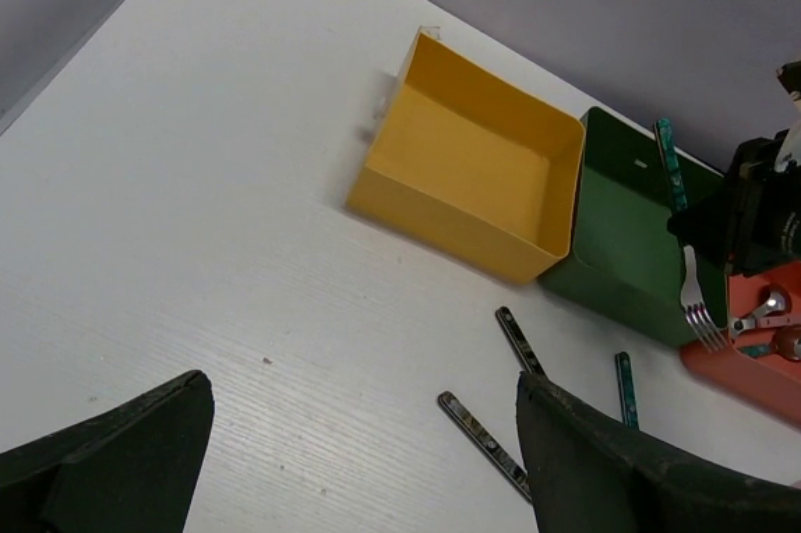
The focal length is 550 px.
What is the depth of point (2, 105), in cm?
45.3
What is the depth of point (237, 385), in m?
0.40
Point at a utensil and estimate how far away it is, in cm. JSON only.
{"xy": [697, 317], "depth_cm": 48.4}
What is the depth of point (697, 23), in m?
0.60
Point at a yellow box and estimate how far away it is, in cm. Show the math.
Location: (473, 161)
Opposite edges: (384, 120), (572, 206)
Size in pixels = sqrt((572 - 384)^2 + (206 - 120)^2) = 207 px
Physical size: about 20.3 cm
Distance from the camera = focal length * physical size / size in pixels = 550 * 20.3 / 207 = 53.9 cm
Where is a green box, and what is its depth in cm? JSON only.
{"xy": [630, 254], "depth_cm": 59.8}
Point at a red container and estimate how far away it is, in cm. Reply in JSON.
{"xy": [800, 391], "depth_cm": 54.1}
